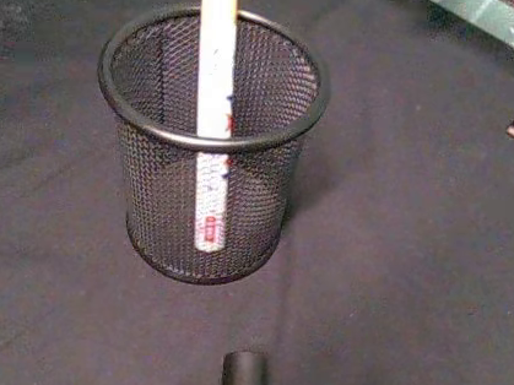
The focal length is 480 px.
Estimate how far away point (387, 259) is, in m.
0.259
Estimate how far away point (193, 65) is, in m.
0.226
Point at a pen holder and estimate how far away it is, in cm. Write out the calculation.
Location: (158, 198)
Edge pixels: (122, 158), (317, 122)
Size in pixels = √((317 - 122)² + (158 - 122)²) = 198 px
Physical size ≈ 7.8 cm
Distance = focal length · physical size / size in pixels = 480 · 7.8 / 198 = 18.9 cm
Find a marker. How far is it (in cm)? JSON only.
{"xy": [216, 63], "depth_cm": 20.1}
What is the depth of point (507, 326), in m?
0.242
